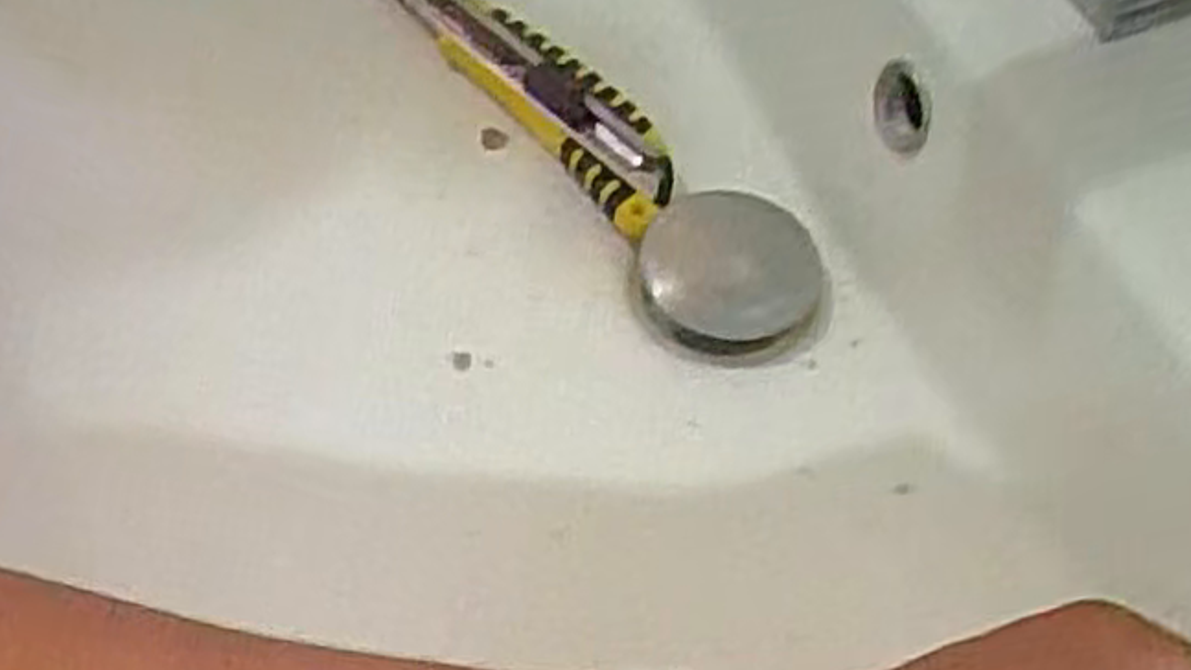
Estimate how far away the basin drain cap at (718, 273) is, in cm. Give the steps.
Endpoints: (633, 273), (825, 273)
Actual size ≈ 7.0 cm
Apparent size = 825 − 633 = 192 px
Focal length ≈ 1330 px
Depth = focal length × actual size / apparent size = 1330 × 7.0 / 192 = 48.5 cm
